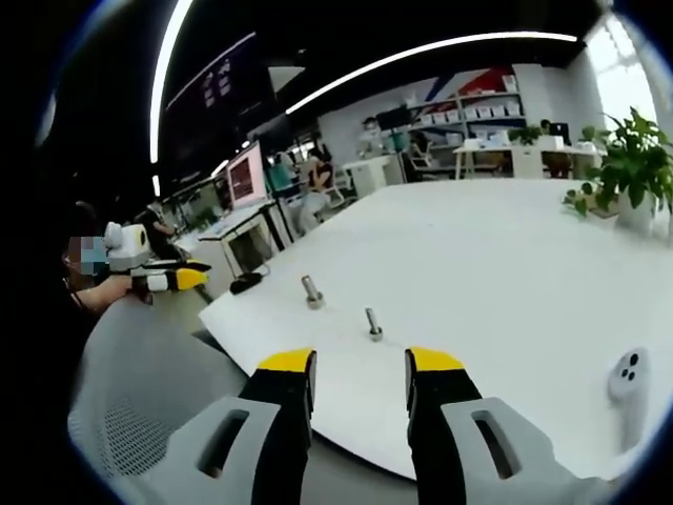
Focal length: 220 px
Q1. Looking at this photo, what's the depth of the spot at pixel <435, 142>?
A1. 4.837 m, roughly.

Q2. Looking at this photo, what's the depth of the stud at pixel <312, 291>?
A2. 0.427 m, roughly.

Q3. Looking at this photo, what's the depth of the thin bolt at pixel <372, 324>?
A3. 0.314 m, roughly.

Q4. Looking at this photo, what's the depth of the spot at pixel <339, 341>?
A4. 0.337 m, roughly.

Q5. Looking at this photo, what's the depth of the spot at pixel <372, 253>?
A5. 0.581 m, roughly.

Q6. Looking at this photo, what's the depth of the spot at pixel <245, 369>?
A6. 0.316 m, roughly.

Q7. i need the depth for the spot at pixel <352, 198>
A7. The depth is 3.987 m.

